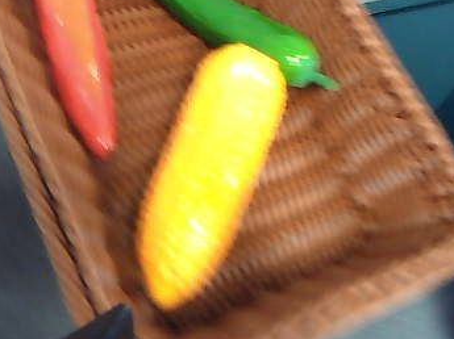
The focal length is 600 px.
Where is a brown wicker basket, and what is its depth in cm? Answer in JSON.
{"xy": [365, 216], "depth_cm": 33.9}
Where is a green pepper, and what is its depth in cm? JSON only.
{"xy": [209, 12], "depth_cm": 34.2}
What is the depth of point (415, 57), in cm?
41.5
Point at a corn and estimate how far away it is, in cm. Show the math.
Position in the image: (199, 193)
Edges: (155, 302), (256, 50)
Size in the image = √((256 − 155)² + (302 − 50)²) = 271 px
Physical size ≈ 13.3 cm
Distance from the camera = focal length × physical size ÷ size in the image = 600 × 13.3 ÷ 271 = 29.4 cm
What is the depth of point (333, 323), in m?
0.258
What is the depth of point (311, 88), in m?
0.358
